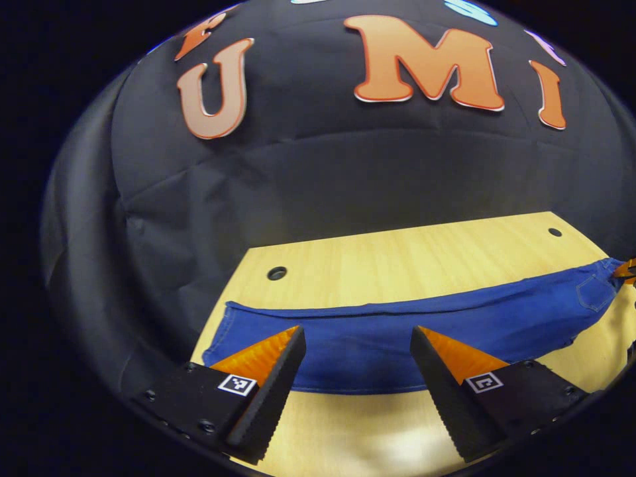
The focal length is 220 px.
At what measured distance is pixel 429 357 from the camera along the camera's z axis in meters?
0.09

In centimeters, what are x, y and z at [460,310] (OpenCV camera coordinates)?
(22.5, 13.4, 26.8)

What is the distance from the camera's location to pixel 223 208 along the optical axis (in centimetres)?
54.1

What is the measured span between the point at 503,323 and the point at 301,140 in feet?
1.74

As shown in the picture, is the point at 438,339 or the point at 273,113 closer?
the point at 438,339

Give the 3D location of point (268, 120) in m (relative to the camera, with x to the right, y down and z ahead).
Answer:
(-0.113, -0.271, 0.365)

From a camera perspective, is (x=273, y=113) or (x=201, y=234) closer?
(x=273, y=113)

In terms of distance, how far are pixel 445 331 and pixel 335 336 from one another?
17.0 centimetres

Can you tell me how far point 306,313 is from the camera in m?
0.35

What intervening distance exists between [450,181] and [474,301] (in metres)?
0.31

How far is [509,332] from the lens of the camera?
188mm

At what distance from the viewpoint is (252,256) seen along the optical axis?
0.59 m

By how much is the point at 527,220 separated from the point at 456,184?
0.30m

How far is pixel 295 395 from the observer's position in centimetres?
21.8

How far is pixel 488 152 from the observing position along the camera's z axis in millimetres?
328

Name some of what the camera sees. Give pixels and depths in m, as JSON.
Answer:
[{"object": "wooden table", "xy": [409, 252], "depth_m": 0.444}]

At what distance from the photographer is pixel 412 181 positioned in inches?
16.65

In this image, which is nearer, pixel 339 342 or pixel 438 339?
pixel 438 339
